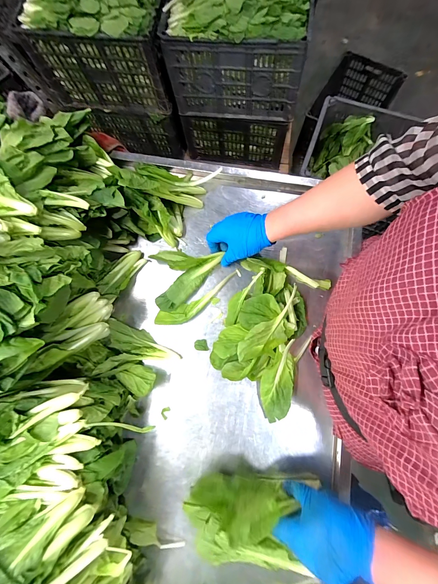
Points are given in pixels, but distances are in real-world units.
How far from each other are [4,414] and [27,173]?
1.177 ft

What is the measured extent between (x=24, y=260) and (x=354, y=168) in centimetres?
48.5

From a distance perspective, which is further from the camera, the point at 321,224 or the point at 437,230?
the point at 321,224

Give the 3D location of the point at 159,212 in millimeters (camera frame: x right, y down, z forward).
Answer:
(-110, -152, 488)

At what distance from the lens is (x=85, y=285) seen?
431mm

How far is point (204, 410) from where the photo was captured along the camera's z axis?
1.586 feet

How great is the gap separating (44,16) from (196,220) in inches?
36.01

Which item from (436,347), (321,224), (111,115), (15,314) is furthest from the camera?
(111,115)

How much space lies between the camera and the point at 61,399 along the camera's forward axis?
38.1cm

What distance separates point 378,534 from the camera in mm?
325

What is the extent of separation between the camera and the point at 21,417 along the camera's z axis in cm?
35.7

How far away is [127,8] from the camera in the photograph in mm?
783

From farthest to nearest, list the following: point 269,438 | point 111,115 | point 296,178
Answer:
point 111,115
point 296,178
point 269,438

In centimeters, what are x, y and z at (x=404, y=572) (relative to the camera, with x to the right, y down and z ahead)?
(20.4, 30.5, 29.7)

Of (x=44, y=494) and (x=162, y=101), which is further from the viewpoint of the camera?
(x=162, y=101)

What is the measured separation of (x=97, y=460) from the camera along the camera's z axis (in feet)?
1.293

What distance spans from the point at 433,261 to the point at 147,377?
43.1cm

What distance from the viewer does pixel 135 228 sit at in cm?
51.2

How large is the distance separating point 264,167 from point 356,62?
71.1cm

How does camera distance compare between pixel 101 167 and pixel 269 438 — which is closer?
pixel 269 438

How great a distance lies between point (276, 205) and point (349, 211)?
0.657 feet

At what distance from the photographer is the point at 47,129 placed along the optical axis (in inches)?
17.87

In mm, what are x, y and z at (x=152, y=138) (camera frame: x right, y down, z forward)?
(-312, -741, 1208)
